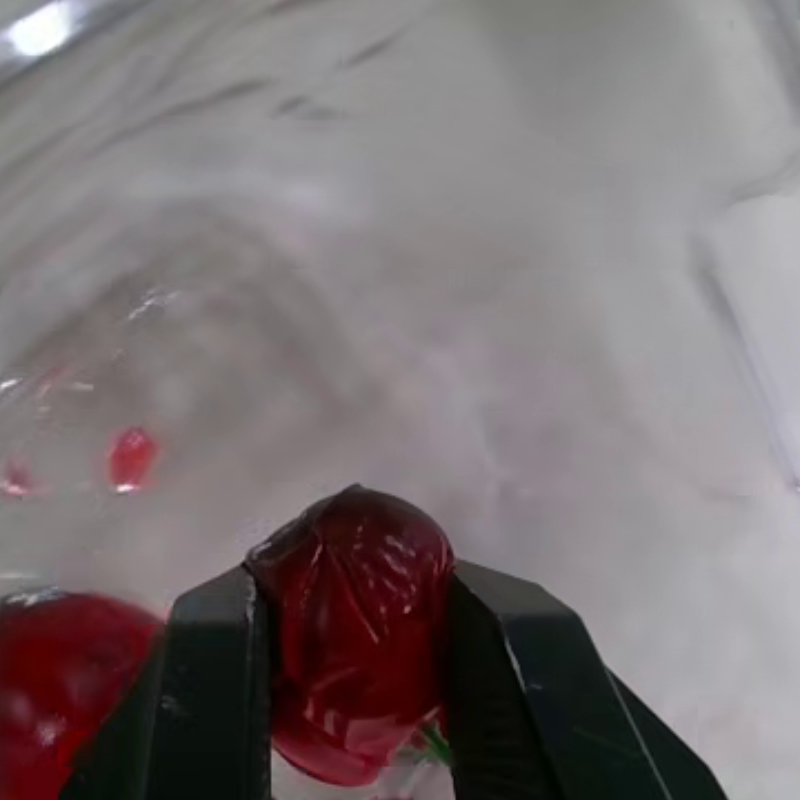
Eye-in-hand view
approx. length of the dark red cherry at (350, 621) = 3.1 cm
